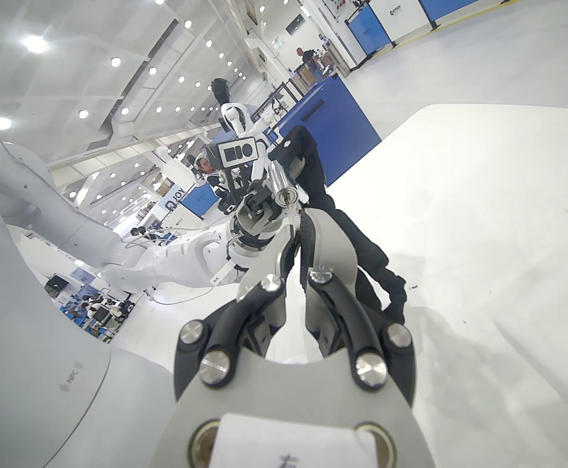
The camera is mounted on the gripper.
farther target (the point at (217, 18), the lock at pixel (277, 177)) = point at (217, 18)
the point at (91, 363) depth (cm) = 28.4
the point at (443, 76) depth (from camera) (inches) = 79.1
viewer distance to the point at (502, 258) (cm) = 24.9
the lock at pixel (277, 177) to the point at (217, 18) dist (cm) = 642.1
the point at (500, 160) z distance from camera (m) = 0.338
